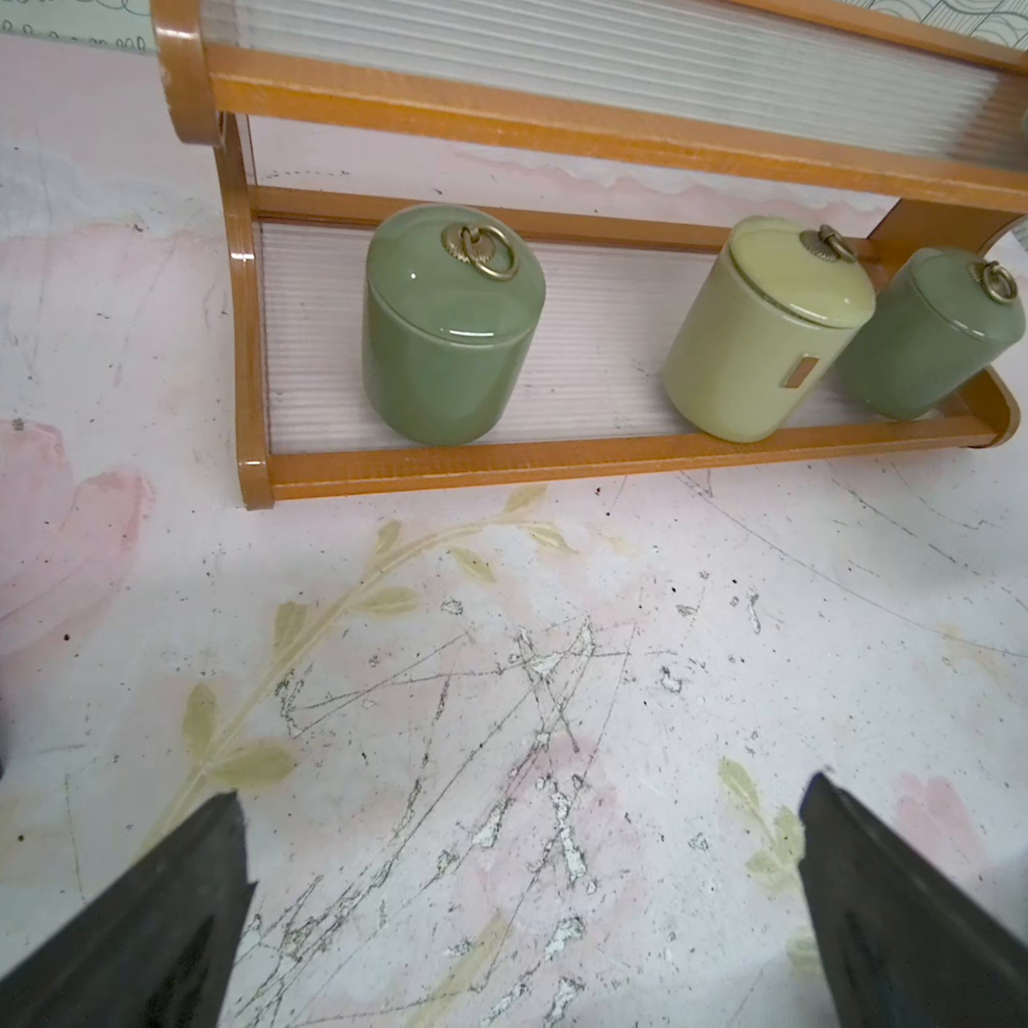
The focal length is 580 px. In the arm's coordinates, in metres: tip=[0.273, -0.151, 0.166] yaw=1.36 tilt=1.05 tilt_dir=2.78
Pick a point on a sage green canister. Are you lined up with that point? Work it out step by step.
Sage green canister: at (457, 280)
Spot straight below the gripper: (425, 864)
Offset right in the image ~ -0.016 m (measured parallel to the ground, though from here the point appears right of the landing spot)
Offset up in the image ~ 0.176 m
Image right, in the arm's axes = (cos(yaw), sin(yaw)) = (cos(1.36), sin(1.36)) = (0.209, 0.978)
Image up, in the arm's axes = (-sin(yaw), cos(yaw)) = (-0.978, 0.209)
Move = offset right * image right + offset up * image up = -0.016 * (0.209, 0.978) + 0.176 * (-0.978, 0.209) = (-0.175, 0.021) m
New position = tip + move = (0.273, -0.151) + (-0.175, 0.021) = (0.098, -0.130) m
Distance to move = sqrt((-0.175)**2 + 0.021**2) = 0.176 m
Lined up (within 0.02 m)? 0.176 >= 0.02, so no
